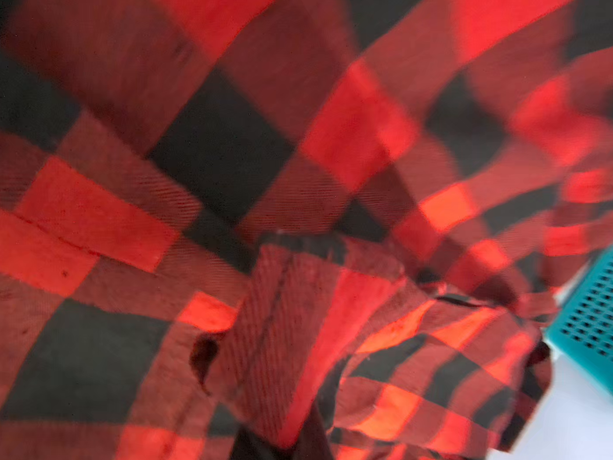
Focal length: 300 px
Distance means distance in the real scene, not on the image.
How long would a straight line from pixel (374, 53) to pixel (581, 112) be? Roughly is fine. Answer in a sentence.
Pixel (374, 53) and pixel (581, 112) are 5 inches apart.
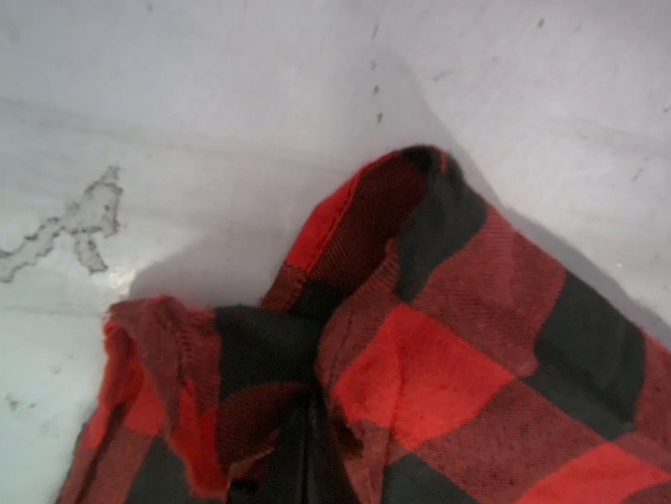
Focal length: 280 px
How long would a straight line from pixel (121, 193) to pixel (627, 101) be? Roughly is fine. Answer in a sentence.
Pixel (121, 193) and pixel (627, 101) are 5 inches apart.
